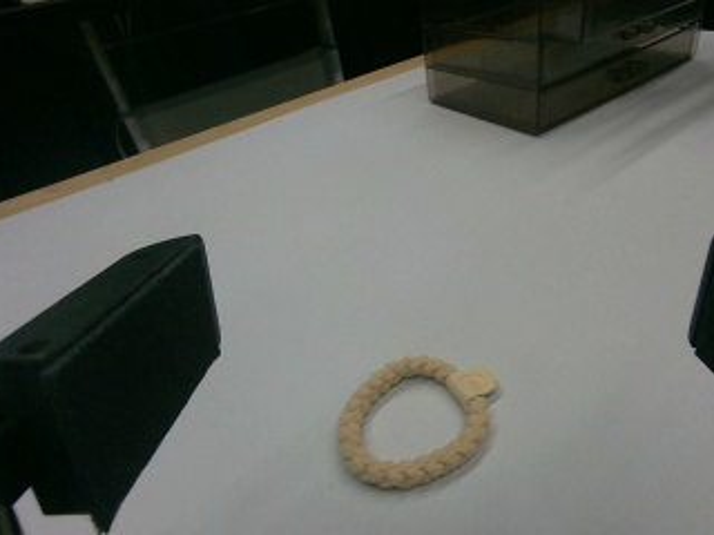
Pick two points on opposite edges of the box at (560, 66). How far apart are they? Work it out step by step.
Physical size ≈ 23.1 cm
Edges: (427, 66), (670, 66)
Size in pixels = 670 − 427 = 243 px
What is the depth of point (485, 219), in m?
0.296
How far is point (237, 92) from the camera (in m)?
1.629
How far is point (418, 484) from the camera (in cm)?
16.7
